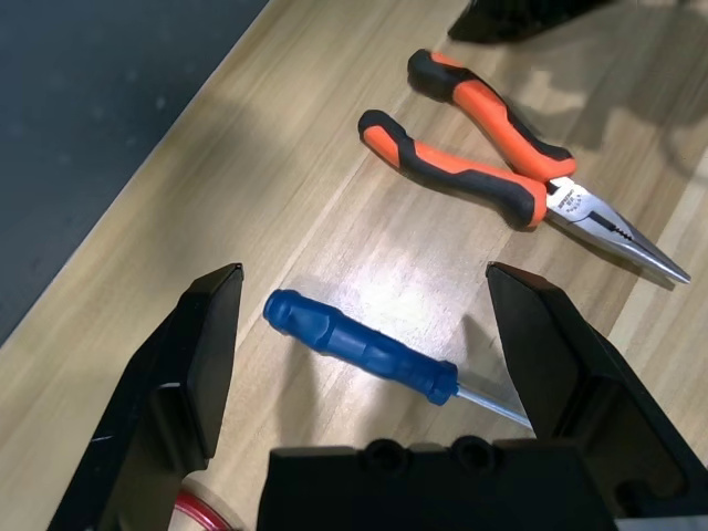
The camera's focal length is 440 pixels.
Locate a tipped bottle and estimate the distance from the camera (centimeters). not in the image
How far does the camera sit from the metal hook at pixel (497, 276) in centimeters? not in view
